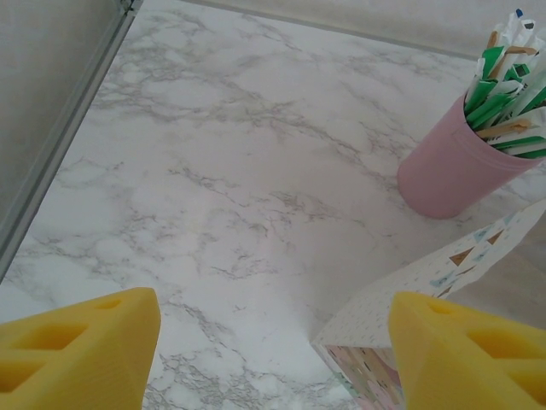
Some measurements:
(1) Give me the direct distance from the spot at <38, 320> to the bare grey-veined marble tabletop at pixel <222, 171>. Measure in cm. Just the number. If something is missing from the image, reply None.
Solution: 39.2
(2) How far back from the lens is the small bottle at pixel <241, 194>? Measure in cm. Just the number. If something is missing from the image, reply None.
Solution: None
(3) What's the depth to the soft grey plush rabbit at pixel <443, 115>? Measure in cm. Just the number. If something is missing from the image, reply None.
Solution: None
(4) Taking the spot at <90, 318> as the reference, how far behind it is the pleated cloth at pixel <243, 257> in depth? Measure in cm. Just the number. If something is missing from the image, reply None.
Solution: None
(5) How far is the spot at <209, 160> from where the picture was taken? Measure in cm. Just the number.
Solution: 46.2
(6) What depth does the camera see the spot at <404, 215> at? Measure in cm. Just the number.
Solution: 45.3
